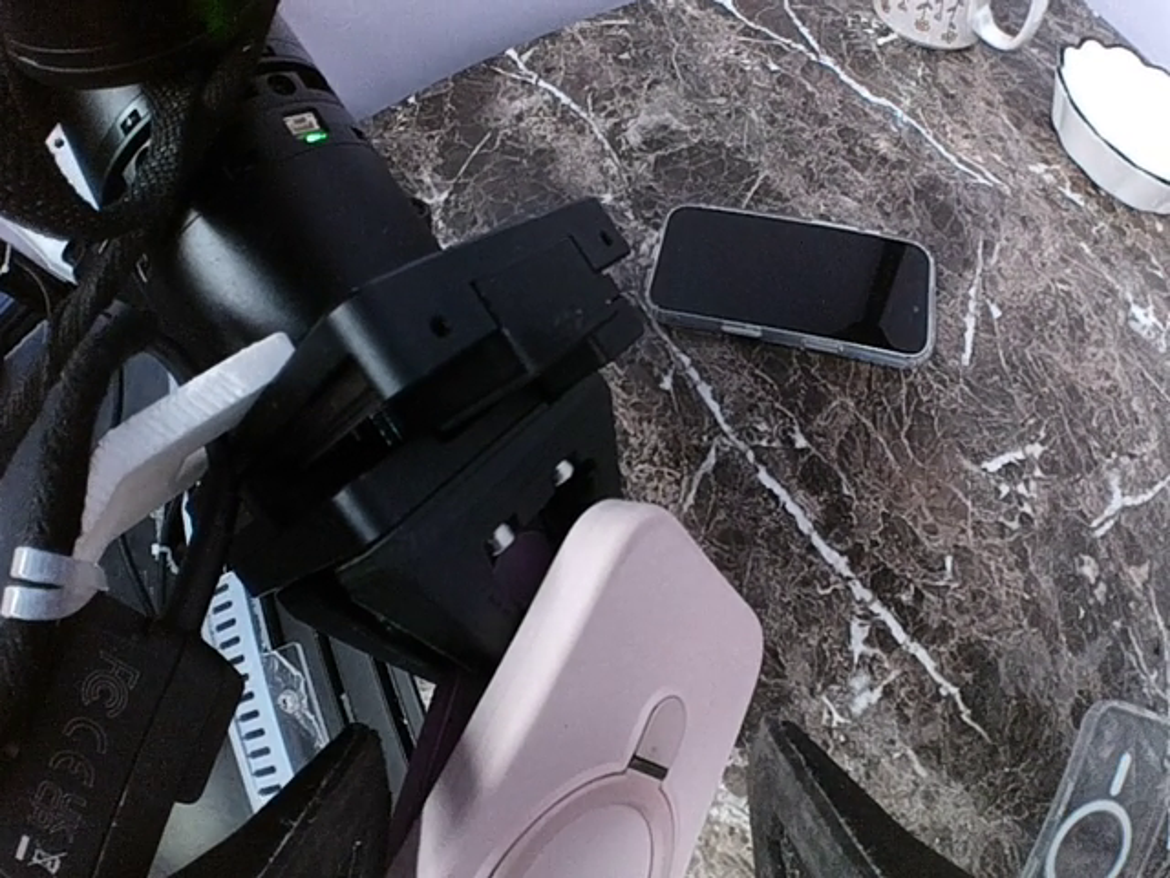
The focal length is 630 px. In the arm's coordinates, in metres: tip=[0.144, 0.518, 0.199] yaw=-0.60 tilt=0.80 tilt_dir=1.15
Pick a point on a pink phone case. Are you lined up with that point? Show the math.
Pink phone case: at (602, 730)
Where the gripper would land if lowered straight down: (569, 758)
Error right in the picture: about 0.004 m
Error up in the picture: about 0.004 m
Picture right, in the arm's axes = (cos(yaw), sin(yaw)) = (cos(-0.60), sin(-0.60)) = (0.825, -0.565)
Picture up, in the arm's axes = (-sin(yaw), cos(yaw)) = (0.565, 0.825)
Move = error right * picture right + error up * picture up = 0.004 * (0.825, -0.565) + 0.004 * (0.565, 0.825) = (0.006, 0.001) m
Target = tip + move = (0.144, 0.518) + (0.006, 0.001) = (0.150, 0.519) m
Distance to move = sqrt(0.006^2 + 0.001^2) = 0.006 m
Lined up (within 0.02 m)? 0.006 < 0.02, so yes
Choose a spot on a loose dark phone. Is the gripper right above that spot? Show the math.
Loose dark phone: at (790, 280)
Where the gripper would land if lowered straight down: (569, 758)
Error right in the picture: about 0.084 m
Error up in the picture: about 0.193 m
Picture right, in the arm's axes = (cos(yaw), sin(yaw)) = (cos(-0.60), sin(-0.60)) = (0.825, -0.565)
Picture up, in the arm's axes = (-sin(yaw), cos(yaw)) = (0.565, 0.825)
Move = error right * picture right + error up * picture up = 0.084 * (0.825, -0.565) + 0.193 * (0.565, 0.825) = (0.178, 0.112) m
Target = tip + move = (0.144, 0.518) + (0.178, 0.112) = (0.322, 0.630) m
Distance to move = sqrt(0.178^2 + 0.112^2) = 0.210 m
Lined up (within 0.02 m)? 0.210 >= 0.02, so no
